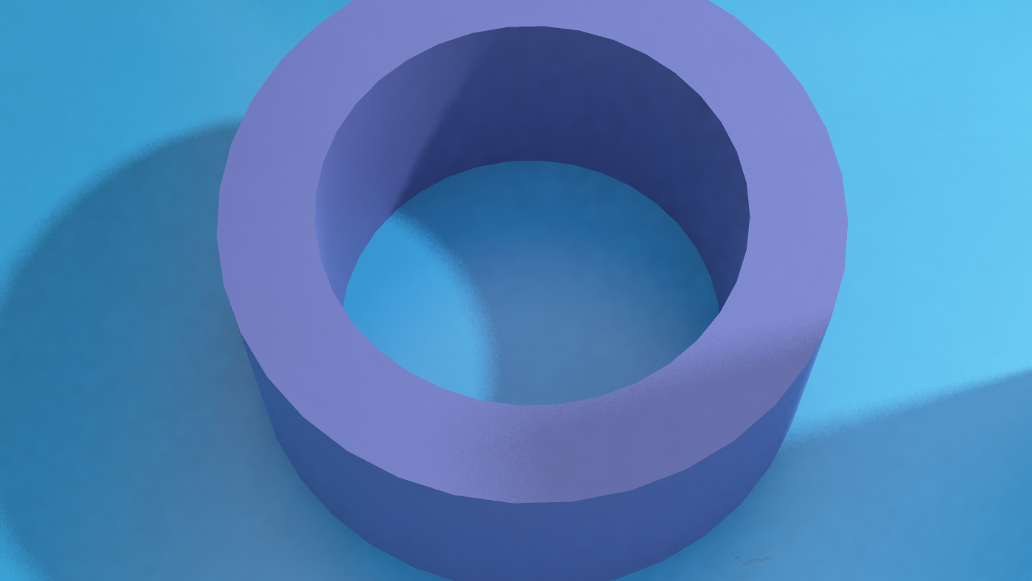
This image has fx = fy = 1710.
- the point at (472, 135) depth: 0.347 m
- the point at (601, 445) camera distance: 0.279 m
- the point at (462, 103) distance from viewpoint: 0.335 m
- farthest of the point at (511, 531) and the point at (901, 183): the point at (901, 183)
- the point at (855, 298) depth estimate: 0.345 m
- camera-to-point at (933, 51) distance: 0.372 m
